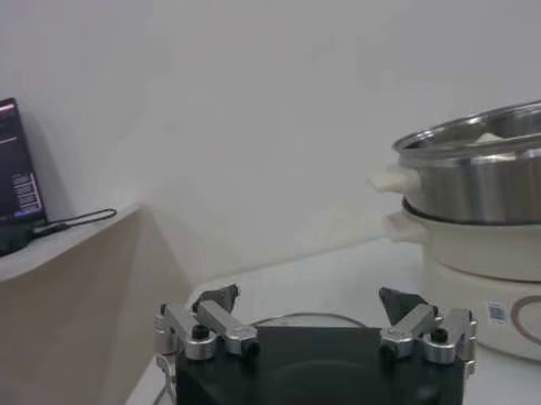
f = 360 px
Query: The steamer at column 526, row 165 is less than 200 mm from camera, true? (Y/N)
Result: N.
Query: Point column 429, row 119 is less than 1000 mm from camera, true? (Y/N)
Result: Y.
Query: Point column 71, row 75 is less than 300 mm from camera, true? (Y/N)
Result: N.
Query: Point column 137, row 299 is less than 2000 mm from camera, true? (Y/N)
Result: Y.
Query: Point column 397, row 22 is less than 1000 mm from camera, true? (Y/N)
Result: Y.
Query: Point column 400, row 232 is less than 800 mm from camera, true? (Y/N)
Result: Y.
